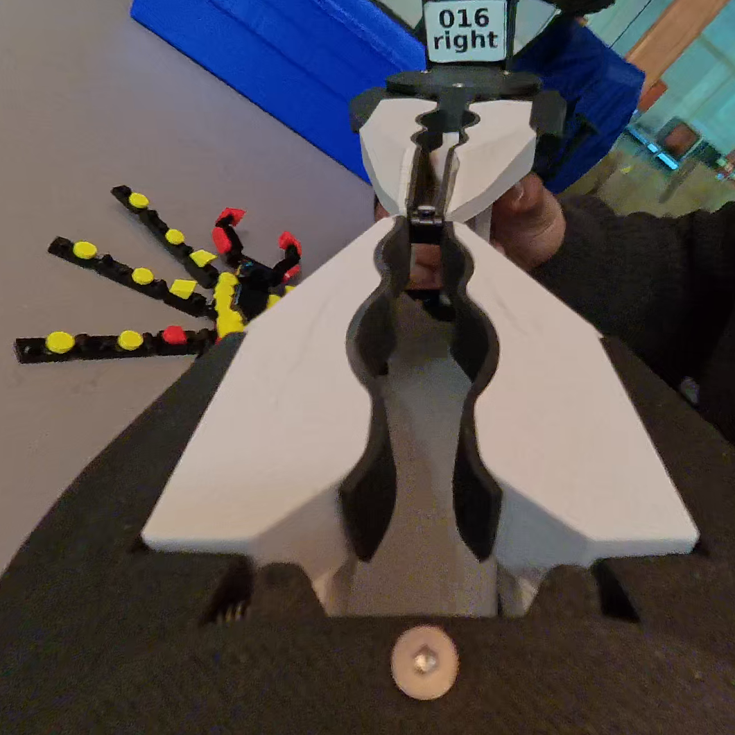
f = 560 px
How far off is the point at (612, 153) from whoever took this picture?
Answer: 423.9 centimeters.
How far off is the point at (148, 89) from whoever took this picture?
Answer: 37.6 centimeters.
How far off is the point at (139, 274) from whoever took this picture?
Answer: 25.5 centimeters.
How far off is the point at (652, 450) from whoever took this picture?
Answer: 7.3 centimeters.
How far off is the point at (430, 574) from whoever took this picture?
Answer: 25.1 centimeters.
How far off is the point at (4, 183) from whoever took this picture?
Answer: 25.5 centimeters.
